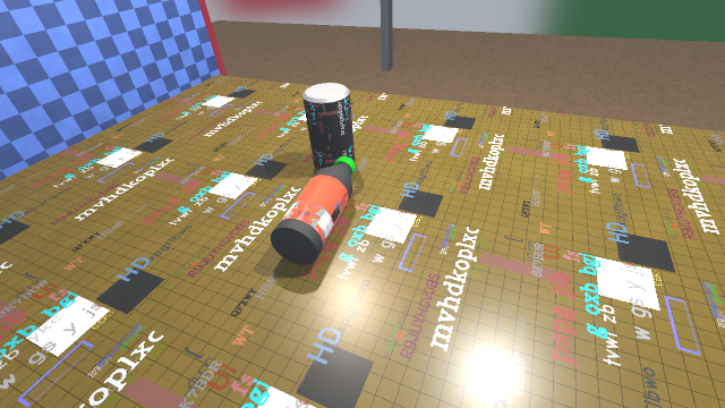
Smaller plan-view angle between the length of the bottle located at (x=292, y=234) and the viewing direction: 20 deg
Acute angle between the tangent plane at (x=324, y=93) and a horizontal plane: 1 deg
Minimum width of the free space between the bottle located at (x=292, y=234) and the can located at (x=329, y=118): 1.1 centimetres
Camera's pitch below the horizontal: 39 deg
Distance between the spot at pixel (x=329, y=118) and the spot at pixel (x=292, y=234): 18.7 centimetres
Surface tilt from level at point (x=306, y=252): 90 deg
